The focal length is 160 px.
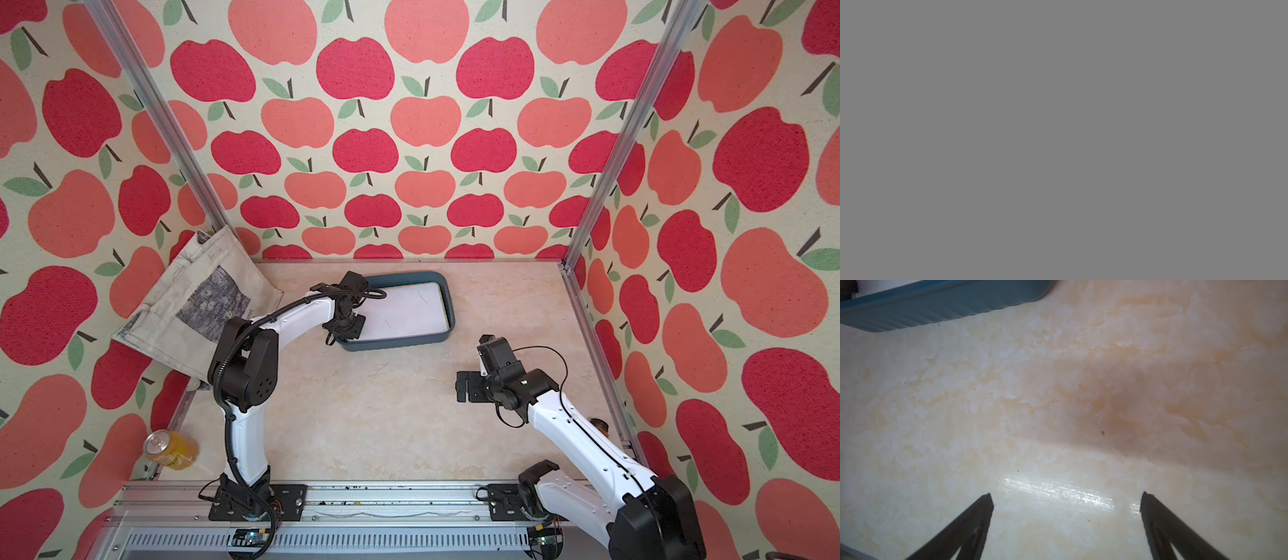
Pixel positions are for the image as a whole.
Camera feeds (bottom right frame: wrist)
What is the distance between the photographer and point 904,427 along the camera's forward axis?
242 mm

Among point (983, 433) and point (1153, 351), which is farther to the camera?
point (983, 433)

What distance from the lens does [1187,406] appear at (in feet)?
0.530

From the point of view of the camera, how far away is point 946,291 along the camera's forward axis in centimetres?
16.9

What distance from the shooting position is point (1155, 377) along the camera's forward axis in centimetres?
16.8

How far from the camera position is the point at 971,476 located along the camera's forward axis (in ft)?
0.703

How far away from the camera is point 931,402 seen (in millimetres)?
231

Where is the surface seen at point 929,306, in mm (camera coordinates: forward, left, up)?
(192, 164, 127)

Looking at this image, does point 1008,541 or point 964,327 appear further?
point 964,327

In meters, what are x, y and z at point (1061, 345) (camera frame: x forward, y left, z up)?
(0.190, 0.003, 0.082)

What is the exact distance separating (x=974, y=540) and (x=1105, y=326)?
0.683 ft

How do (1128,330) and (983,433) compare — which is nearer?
(1128,330)

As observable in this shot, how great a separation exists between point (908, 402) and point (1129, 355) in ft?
1.061

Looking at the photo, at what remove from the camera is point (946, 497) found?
0.730 feet

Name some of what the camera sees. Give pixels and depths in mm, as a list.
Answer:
- box (937, 306): 192 mm

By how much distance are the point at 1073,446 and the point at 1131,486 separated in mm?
74

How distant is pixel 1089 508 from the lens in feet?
0.589

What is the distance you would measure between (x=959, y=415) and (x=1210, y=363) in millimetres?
306
